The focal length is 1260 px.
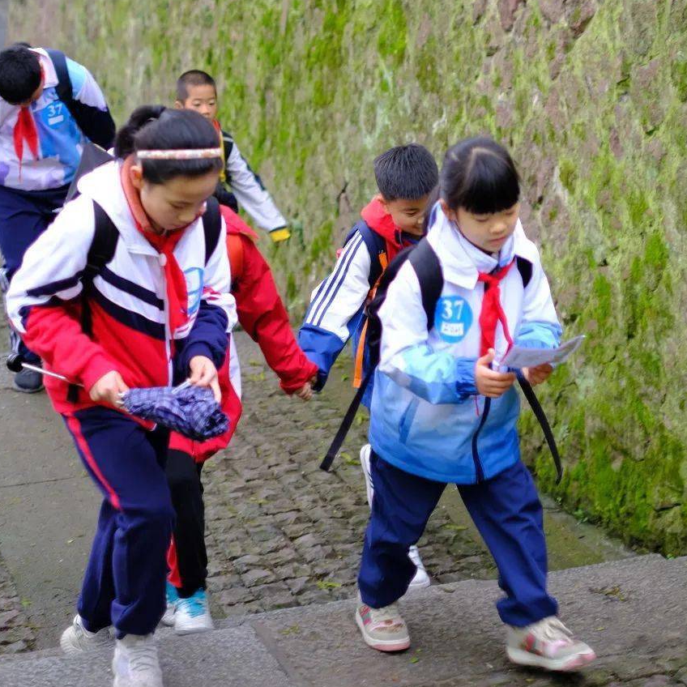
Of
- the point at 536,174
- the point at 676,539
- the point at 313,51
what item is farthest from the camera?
the point at 313,51

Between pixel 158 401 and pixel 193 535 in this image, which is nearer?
pixel 158 401

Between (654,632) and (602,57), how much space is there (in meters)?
2.40

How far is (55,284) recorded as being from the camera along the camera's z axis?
10.4 feet

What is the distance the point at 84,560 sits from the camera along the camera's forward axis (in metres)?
4.97

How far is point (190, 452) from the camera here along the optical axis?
3749 millimetres

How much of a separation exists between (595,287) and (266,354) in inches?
66.4

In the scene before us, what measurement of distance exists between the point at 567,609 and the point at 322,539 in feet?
4.94

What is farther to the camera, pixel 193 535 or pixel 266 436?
pixel 266 436

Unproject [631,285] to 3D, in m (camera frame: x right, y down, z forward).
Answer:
(1.11, -0.22, 4.85)

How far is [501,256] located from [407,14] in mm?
3684

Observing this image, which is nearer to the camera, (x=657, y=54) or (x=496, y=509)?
(x=496, y=509)

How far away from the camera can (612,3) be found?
4873 millimetres

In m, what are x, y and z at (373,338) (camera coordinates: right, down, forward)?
(0.09, -0.02, 3.77)

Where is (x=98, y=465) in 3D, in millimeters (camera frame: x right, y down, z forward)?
(-630, 313, 3252)

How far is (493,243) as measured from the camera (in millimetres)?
3235

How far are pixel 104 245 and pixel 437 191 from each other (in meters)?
0.92

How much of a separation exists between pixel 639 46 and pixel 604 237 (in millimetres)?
758

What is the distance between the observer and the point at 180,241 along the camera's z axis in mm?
3309

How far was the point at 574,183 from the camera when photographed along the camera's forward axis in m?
5.22

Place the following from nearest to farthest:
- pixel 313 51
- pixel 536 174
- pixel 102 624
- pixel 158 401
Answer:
pixel 158 401, pixel 102 624, pixel 536 174, pixel 313 51

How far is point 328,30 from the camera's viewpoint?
25.2 ft

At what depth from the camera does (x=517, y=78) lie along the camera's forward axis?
562 cm
